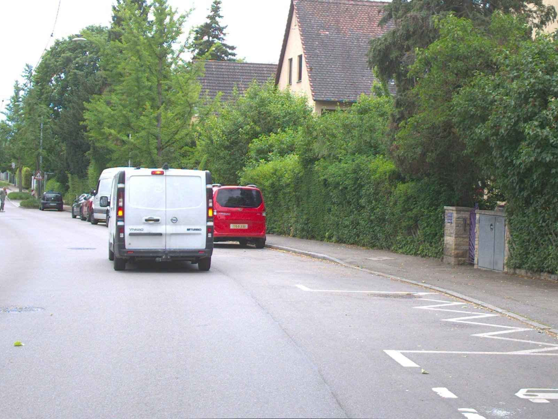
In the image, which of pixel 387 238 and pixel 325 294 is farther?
pixel 387 238

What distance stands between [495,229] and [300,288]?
540 cm

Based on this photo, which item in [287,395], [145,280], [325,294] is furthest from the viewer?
[145,280]

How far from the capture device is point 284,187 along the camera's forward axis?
39644 mm

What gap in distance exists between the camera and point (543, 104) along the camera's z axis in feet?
64.9

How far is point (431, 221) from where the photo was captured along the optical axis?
87.5 feet

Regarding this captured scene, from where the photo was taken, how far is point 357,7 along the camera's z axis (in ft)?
200

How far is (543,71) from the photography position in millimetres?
20218

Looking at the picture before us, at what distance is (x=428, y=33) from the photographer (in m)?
26.0

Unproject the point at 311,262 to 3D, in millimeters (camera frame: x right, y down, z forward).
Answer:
(740, 1184, 27229)

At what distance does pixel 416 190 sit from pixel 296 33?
36212 mm

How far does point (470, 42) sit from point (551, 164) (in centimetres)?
373

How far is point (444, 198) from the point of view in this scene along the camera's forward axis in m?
26.0

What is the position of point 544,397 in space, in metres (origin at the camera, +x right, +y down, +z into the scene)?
(2.10, 1.47, 9.46)

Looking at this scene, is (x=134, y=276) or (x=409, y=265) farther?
(x=409, y=265)

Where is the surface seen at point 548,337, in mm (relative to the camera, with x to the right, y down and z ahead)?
(3084, 1451, 13669)

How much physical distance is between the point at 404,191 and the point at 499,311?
12000mm

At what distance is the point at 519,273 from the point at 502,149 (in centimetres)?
240

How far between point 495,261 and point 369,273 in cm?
249

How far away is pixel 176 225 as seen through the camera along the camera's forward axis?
2165cm

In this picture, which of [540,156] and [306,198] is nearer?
[540,156]

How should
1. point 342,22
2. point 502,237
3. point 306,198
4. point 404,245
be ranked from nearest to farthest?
point 502,237 < point 404,245 < point 306,198 < point 342,22

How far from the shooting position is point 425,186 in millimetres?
26721
